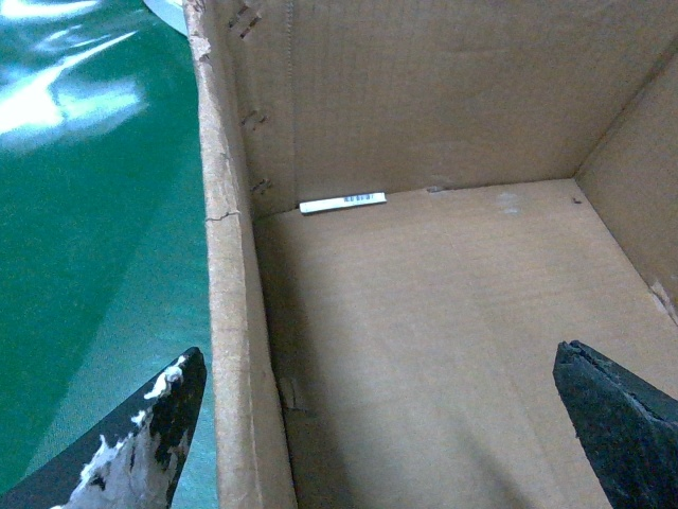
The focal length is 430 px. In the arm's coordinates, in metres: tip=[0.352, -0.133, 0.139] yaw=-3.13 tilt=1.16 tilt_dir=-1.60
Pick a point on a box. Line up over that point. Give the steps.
Box: pixel (512, 126)
Spot straight below the gripper: (342, 481)
Error right in the image ~ 0.125 m
Error up in the image ~ 0.229 m
Image right, in the arm's axes = (cos(yaw), sin(yaw)) = (cos(-3.13), sin(-3.13)) = (-1.000, -0.012)
Image up, in the arm's axes = (-sin(yaw), cos(yaw)) = (0.012, -1.000)
Move = error right * image right + error up * image up = 0.125 * (-1.000, -0.012) + 0.229 * (0.012, -1.000) = (-0.122, -0.231) m
Goal = tip + move = (0.352, -0.133) + (-0.122, -0.231) = (0.230, -0.364) m
Length of the move = sqrt((-0.122)**2 + (-0.231)**2) = 0.261 m
Lined up before the move (within 0.02 m)? 0.261 >= 0.02, so no
